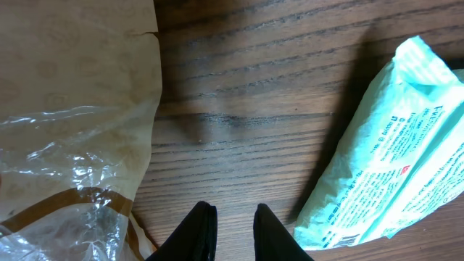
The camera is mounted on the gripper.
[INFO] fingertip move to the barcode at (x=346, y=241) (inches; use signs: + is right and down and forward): [+2.6, +1.7, +0.8]
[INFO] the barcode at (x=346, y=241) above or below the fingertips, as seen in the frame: below
